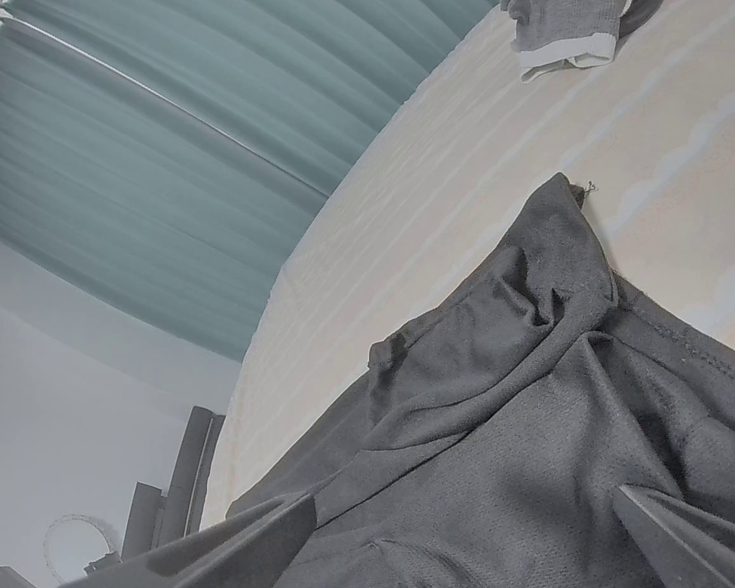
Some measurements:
Operator: How far are point (232,119) and point (628,562) from each other, in feet?
Robot: 6.2
Operator: depth of point (380,364)
[feet]
Robot: 0.8
Operator: Guess how far point (284,162) is from the lens. [feet]
Robot: 5.4
Operator: what is distance of point (628,562) to the camera
[feet]
Robot: 0.2
Operator: Guess how far point (178,341) is from the lens. [feet]
Robot: 8.1
Operator: Looking at this photo, what's the depth of point (164,202), in feet?
Robot: 5.9
